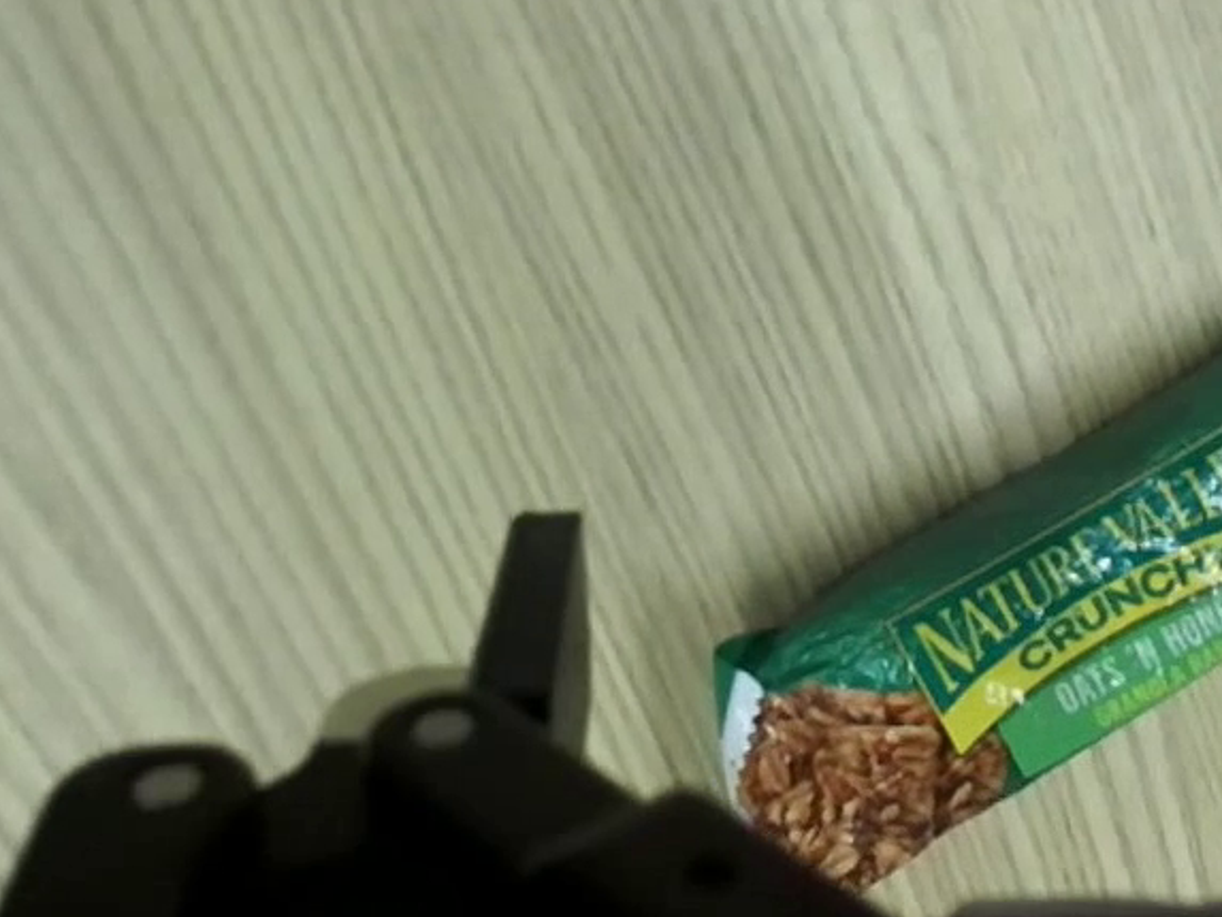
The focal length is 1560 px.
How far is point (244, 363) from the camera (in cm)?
22.4
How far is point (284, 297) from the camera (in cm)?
22.2
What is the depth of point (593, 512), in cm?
24.1
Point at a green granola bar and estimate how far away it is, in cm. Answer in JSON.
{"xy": [1075, 576], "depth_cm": 23.1}
